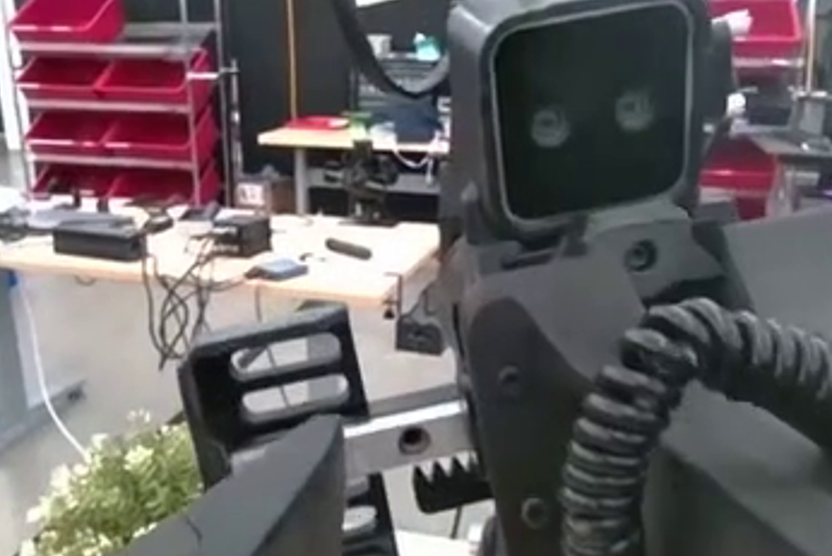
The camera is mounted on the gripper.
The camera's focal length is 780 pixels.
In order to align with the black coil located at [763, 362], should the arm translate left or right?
right
